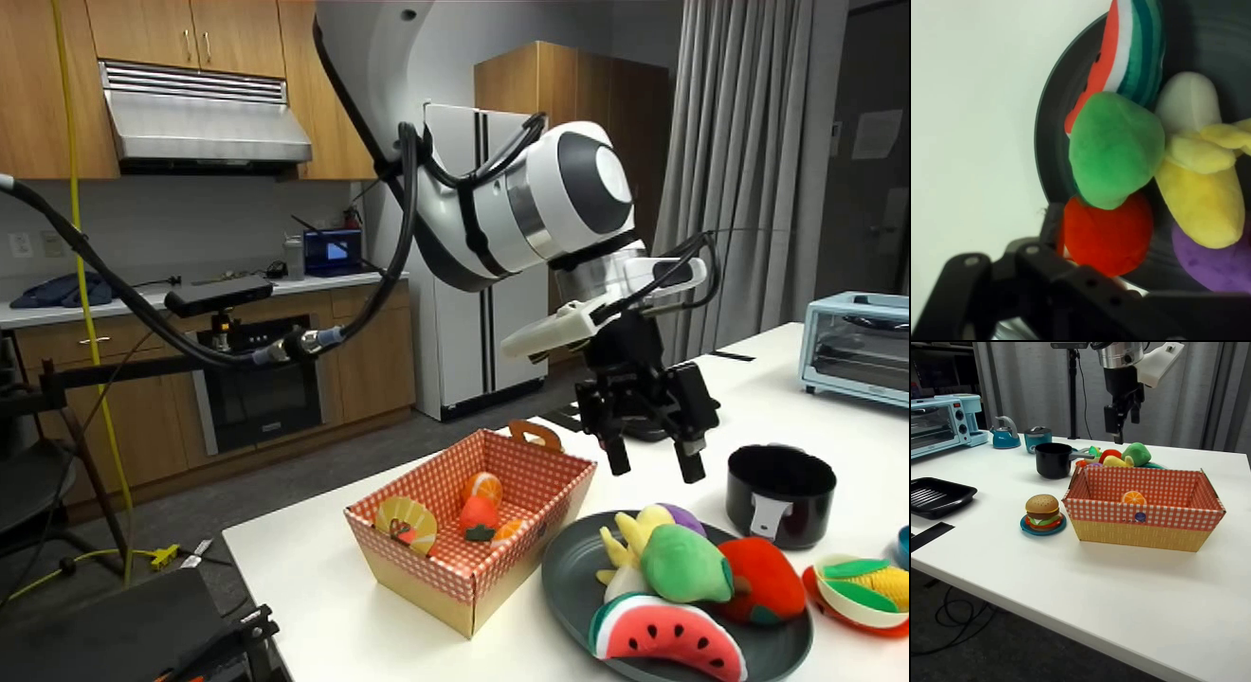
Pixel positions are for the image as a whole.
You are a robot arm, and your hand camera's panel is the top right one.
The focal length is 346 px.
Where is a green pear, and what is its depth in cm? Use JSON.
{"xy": [1116, 148], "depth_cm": 20.3}
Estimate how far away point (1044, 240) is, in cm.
12.5
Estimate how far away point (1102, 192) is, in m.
0.217
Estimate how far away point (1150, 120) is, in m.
0.214
